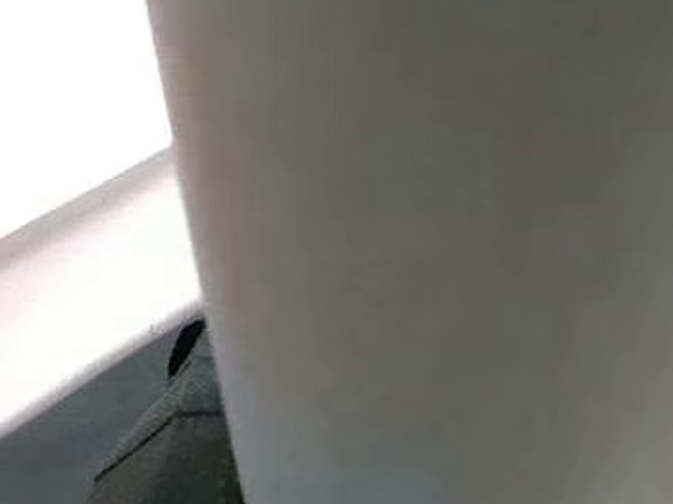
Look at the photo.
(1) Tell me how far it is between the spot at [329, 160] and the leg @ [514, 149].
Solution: It's about 0.4 in.
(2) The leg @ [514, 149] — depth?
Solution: Roughly 1.5 in from the viewpoint.
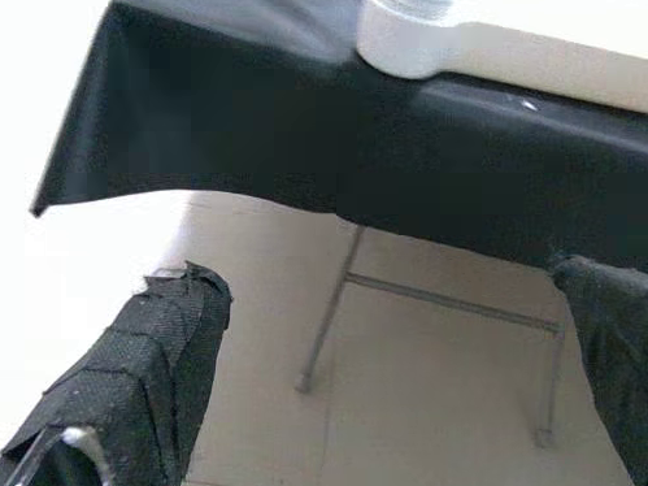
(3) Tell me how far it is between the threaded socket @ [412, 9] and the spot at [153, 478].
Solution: It's about 10.8 in.
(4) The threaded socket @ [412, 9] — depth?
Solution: Roughly 11.2 in from the viewpoint.
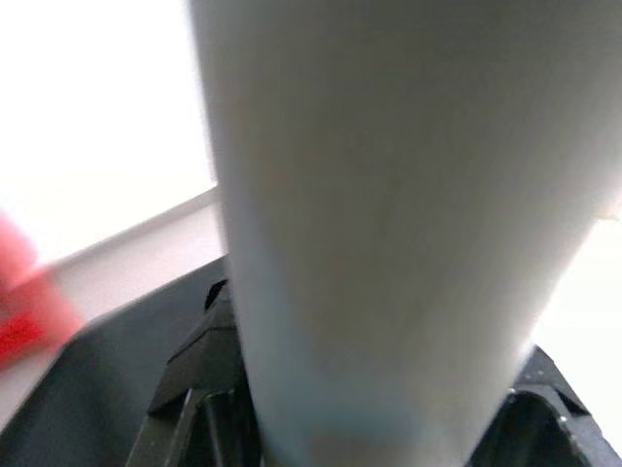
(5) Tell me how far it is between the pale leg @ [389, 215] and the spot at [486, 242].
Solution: It's about 0.5 in.
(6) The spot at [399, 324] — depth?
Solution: Roughly 2.0 in from the viewpoint.
